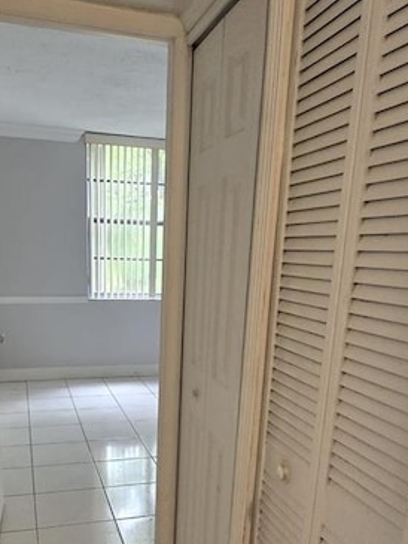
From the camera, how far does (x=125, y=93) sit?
367 cm

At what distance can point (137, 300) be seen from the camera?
5408mm

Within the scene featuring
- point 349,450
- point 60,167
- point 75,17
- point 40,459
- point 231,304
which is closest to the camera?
point 349,450

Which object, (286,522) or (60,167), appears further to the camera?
(60,167)

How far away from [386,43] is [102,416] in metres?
3.58

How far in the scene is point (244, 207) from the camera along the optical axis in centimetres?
149

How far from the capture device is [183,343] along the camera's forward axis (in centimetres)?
194

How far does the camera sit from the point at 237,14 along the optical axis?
1.62 meters

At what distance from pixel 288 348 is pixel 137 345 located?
4299 millimetres

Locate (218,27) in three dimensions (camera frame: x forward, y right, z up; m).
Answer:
(1.76, 0.03, 0.66)

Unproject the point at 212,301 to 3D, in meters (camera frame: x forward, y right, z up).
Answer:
(1.69, 0.02, -0.11)

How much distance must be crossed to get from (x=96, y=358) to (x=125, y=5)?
12.8 ft

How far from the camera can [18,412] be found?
404cm

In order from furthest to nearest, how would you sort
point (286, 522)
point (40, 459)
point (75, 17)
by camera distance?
1. point (40, 459)
2. point (75, 17)
3. point (286, 522)

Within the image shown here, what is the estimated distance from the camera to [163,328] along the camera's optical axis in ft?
6.50

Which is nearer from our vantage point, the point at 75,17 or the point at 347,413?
the point at 347,413

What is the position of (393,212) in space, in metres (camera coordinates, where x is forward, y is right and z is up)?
(0.95, 0.32, 0.08)

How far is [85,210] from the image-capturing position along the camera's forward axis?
5.18 m

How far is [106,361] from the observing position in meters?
5.33

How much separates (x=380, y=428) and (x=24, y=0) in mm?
1629

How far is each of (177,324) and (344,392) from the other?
1010 mm

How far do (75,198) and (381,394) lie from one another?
459cm

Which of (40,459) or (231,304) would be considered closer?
(231,304)
